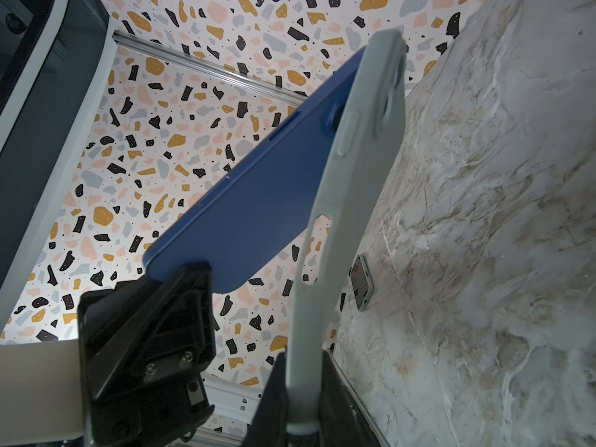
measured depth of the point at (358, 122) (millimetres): 78
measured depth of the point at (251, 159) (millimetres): 109
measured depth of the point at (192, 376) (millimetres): 162
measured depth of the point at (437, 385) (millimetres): 309
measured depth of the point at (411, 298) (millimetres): 415
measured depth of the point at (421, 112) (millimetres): 576
